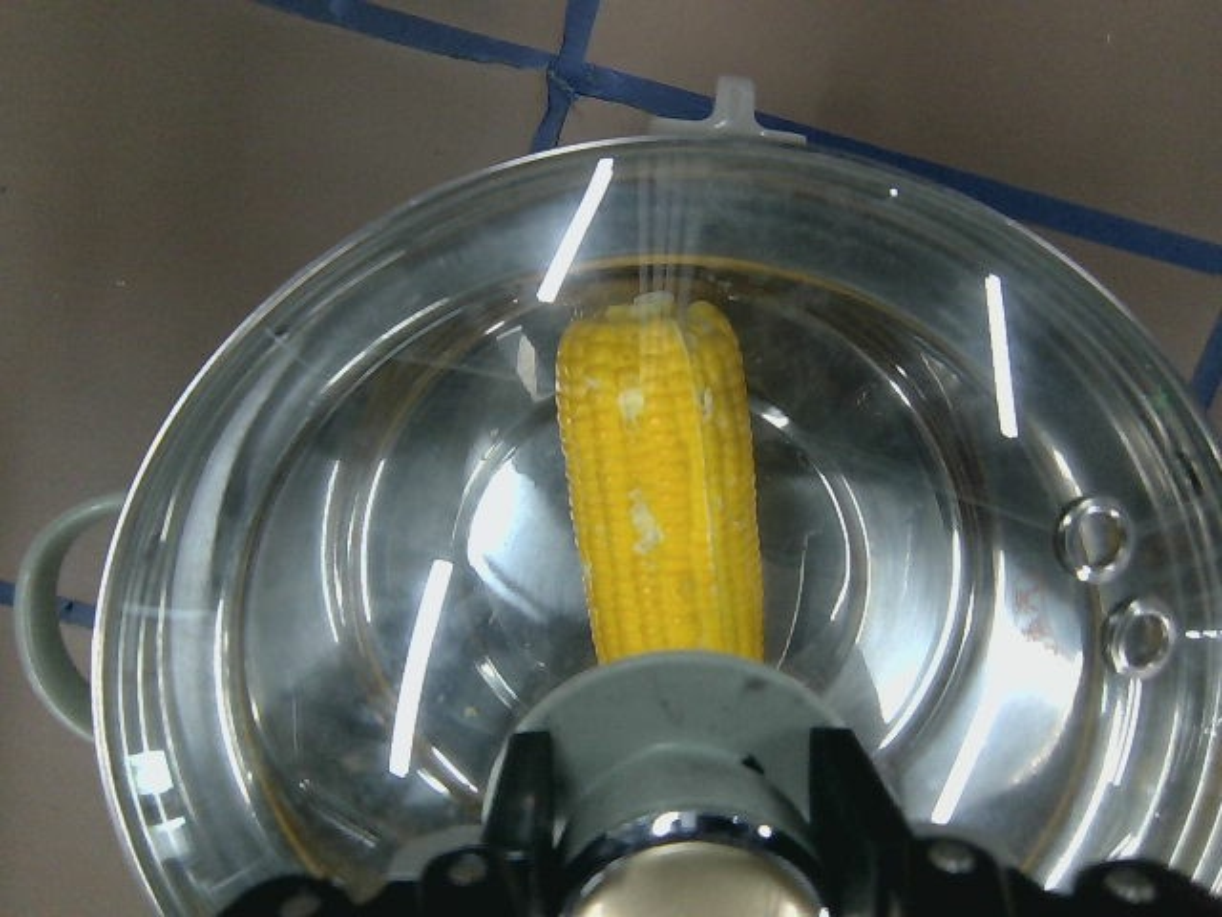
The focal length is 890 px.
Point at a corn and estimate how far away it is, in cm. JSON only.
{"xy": [657, 497], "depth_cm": 22.7}
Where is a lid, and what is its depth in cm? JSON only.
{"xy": [344, 572], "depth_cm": 25.3}
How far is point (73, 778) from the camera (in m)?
0.365
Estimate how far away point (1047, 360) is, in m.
0.178
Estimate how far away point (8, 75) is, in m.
0.301
